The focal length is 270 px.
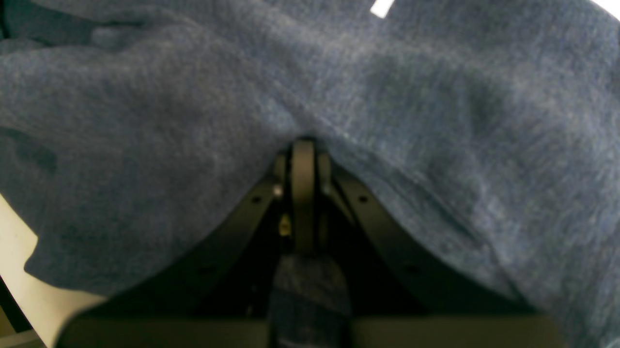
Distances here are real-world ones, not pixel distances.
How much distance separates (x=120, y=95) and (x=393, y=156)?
108 millimetres

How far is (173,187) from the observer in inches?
4.34

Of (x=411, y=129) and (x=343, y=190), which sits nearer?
(x=343, y=190)

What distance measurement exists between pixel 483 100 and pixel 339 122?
0.194ft

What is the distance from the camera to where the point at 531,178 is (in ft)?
0.351

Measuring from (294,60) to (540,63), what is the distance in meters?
0.099

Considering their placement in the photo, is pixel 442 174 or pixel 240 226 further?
pixel 442 174

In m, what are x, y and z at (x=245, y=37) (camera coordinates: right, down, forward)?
(-0.026, -0.054, 0.105)

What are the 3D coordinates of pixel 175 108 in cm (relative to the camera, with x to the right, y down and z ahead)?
(-5.3, -2.6, 10.4)

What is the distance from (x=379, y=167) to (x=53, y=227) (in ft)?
0.467

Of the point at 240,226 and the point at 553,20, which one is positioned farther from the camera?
the point at 553,20

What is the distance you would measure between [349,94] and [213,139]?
0.186 ft

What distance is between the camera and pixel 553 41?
0.340 ft

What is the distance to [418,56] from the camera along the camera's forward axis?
101mm

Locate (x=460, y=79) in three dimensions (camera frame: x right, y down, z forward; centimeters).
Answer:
(6.0, -3.8, 10.6)

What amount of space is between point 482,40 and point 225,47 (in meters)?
0.104

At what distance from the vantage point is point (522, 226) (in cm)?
11.0

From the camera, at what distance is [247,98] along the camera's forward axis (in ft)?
0.344

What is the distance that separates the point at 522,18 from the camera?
0.104m

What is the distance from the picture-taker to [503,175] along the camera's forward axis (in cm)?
10.9

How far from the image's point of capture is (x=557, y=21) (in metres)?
0.102
